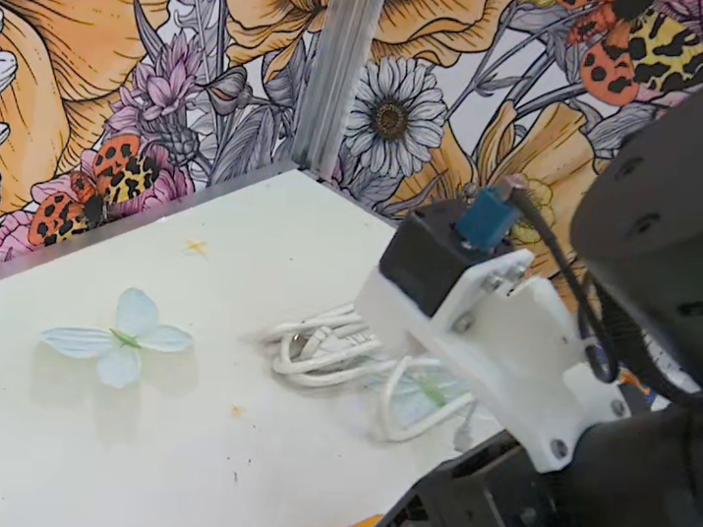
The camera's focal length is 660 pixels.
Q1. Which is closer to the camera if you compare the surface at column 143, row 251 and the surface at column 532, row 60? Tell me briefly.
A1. the surface at column 143, row 251

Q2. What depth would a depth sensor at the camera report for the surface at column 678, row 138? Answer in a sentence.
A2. The camera is 7.0 inches from the surface at column 678, row 138.

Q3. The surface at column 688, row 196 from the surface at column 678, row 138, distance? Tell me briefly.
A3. Estimated: 0.9 inches.

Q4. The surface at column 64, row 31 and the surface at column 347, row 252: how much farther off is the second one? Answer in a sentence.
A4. The surface at column 347, row 252 sits 7.1 inches further back.

